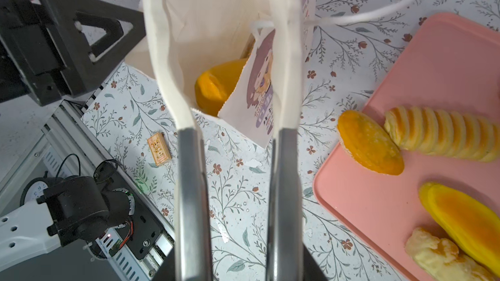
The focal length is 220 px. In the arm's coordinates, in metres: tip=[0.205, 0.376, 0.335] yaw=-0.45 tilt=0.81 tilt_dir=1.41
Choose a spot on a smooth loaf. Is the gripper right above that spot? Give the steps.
Smooth loaf: at (475, 232)
Spot straight below the gripper: (237, 245)
Offset right in the picture ≈ 0.235 m
Offset up in the picture ≈ -0.026 m (measured parallel to the ground, though from here the point appears above the landing spot)
Picture right, in the arm's axes = (cos(yaw), sin(yaw)) = (cos(-0.45), sin(-0.45)) = (0.900, -0.435)
Picture up, in the arm's axes = (-sin(yaw), cos(yaw)) = (0.435, 0.900)
Move = offset right × picture right + offset up × picture up = 0.235 × (0.900, -0.435) + (-0.026) × (0.435, 0.900) = (0.200, -0.126) m
Goal = tip + move = (0.205, 0.376) + (0.200, -0.126) = (0.405, 0.250) m
Length of the move = √(0.200² + (-0.126)²) = 0.236 m
Lined up (within 0.02 m)? 0.236 ≥ 0.02, so no
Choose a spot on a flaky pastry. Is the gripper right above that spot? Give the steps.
Flaky pastry: at (461, 272)
Spot straight below the gripper: (237, 245)
Offset right in the picture ≈ 0.202 m
Offset up in the picture ≈ -0.067 m
Picture right, in the arm's axes = (cos(yaw), sin(yaw)) = (cos(-0.45), sin(-0.45)) = (0.900, -0.435)
Picture up, in the arm's axes = (-sin(yaw), cos(yaw)) = (0.435, 0.900)
Move = offset right × picture right + offset up × picture up = 0.202 × (0.900, -0.435) + (-0.067) × (0.435, 0.900) = (0.153, -0.148) m
Goal = tip + move = (0.205, 0.376) + (0.153, -0.148) = (0.358, 0.228) m
Length of the move = √(0.153² + (-0.148)²) = 0.213 m
Lined up (within 0.02 m)? 0.213 ≥ 0.02, so no
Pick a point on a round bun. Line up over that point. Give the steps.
Round bun: at (370, 142)
Spot straight below the gripper: (237, 245)
Offset right in the picture ≈ 0.126 m
Offset up in the picture ≈ 0.084 m
Picture right, in the arm's axes = (cos(yaw), sin(yaw)) = (cos(-0.45), sin(-0.45)) = (0.900, -0.435)
Picture up, in the arm's axes = (-sin(yaw), cos(yaw)) = (0.435, 0.900)
Move = offset right × picture right + offset up × picture up = 0.126 × (0.900, -0.435) + 0.084 × (0.435, 0.900) = (0.150, 0.021) m
Goal = tip + move = (0.205, 0.376) + (0.150, 0.021) = (0.355, 0.397) m
Length of the move = √(0.150² + 0.021²) = 0.151 m
Lined up to begin with (within 0.02 m)? 0.151 ≥ 0.02, so no
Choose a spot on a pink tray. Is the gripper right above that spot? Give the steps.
Pink tray: at (406, 63)
Spot straight below the gripper: (237, 245)
Offset right in the picture ≈ 0.216 m
Offset up in the picture ≈ 0.221 m
Picture right, in the arm's axes = (cos(yaw), sin(yaw)) = (cos(-0.45), sin(-0.45)) = (0.900, -0.435)
Picture up, in the arm's axes = (-sin(yaw), cos(yaw)) = (0.435, 0.900)
Move = offset right × picture right + offset up × picture up = 0.216 × (0.900, -0.435) + 0.221 × (0.435, 0.900) = (0.291, 0.105) m
Goal = tip + move = (0.205, 0.376) + (0.291, 0.105) = (0.496, 0.481) m
Length of the move = √(0.291² + 0.105²) = 0.309 m
Lined up (within 0.02 m)? 0.309 ≥ 0.02, so no
